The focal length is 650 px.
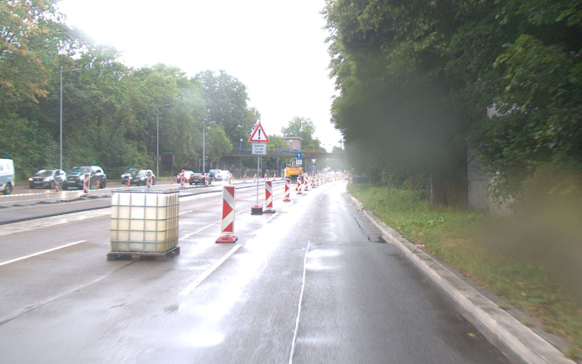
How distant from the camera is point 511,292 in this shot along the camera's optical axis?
7549mm

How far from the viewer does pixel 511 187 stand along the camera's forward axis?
1167cm

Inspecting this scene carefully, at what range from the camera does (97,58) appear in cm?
6601

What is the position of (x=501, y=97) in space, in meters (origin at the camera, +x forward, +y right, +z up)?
(11.95, 3.93, 1.51)

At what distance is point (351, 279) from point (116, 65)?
63012 mm

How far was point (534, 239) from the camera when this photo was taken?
1178cm

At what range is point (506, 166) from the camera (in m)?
11.8

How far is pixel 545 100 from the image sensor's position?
36.9 feet

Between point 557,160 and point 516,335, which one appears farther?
point 557,160

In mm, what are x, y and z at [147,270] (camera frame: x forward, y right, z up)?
(10685, -2296, -1358)

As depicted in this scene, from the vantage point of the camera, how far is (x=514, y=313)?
21.8ft

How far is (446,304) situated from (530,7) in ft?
15.5

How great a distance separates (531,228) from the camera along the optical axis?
12392 millimetres

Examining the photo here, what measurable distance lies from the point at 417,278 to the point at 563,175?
3111 millimetres

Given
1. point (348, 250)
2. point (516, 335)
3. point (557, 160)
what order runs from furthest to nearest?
point (348, 250) > point (557, 160) > point (516, 335)

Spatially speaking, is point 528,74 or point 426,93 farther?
point 426,93

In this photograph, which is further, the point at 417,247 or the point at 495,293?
the point at 417,247

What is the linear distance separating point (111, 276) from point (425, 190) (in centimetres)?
2108

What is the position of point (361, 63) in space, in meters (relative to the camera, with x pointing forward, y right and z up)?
(23.32, 2.54, 4.08)

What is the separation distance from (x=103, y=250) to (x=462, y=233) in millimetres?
7443

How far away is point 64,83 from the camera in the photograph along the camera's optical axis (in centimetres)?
6247

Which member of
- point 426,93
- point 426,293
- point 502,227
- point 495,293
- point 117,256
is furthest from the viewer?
point 426,93

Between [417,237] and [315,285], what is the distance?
594cm
